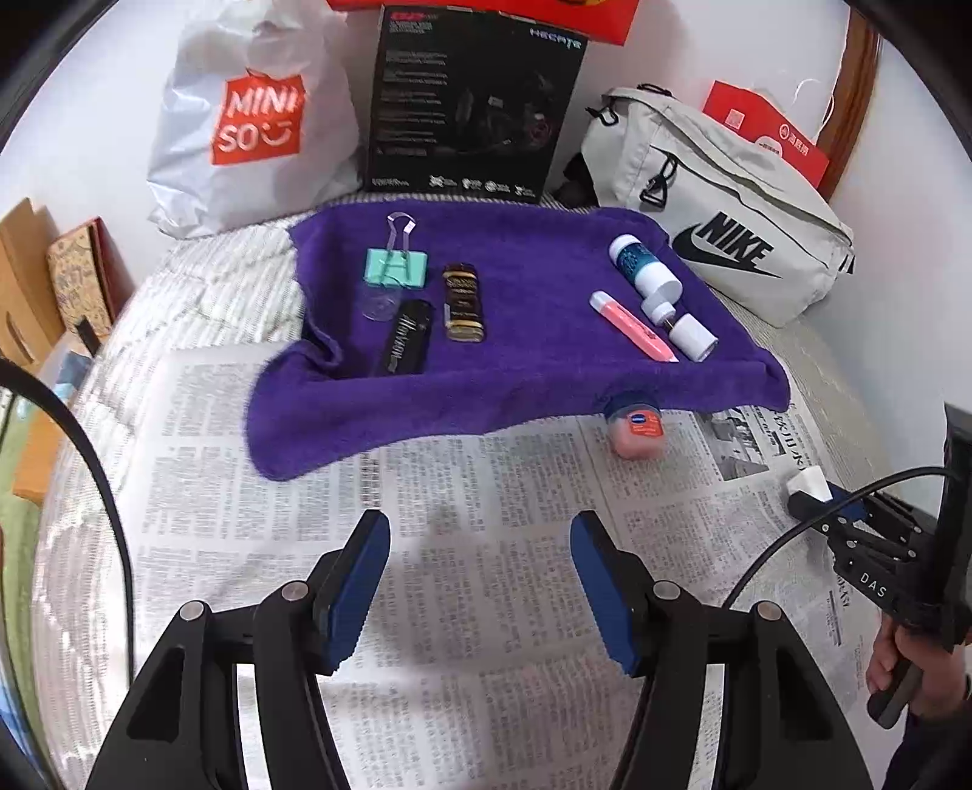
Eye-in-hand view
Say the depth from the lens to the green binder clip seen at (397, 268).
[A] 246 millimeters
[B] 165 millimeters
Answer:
[A]
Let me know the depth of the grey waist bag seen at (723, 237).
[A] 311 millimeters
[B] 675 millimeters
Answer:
[A]
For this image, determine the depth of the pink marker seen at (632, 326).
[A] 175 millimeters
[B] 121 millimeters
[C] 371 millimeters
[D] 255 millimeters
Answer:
[D]
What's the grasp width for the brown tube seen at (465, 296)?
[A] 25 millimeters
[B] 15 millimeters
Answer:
[A]
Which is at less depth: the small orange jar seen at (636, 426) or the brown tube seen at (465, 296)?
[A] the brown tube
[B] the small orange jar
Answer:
[B]
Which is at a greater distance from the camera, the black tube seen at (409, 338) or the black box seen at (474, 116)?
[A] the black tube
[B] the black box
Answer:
[B]
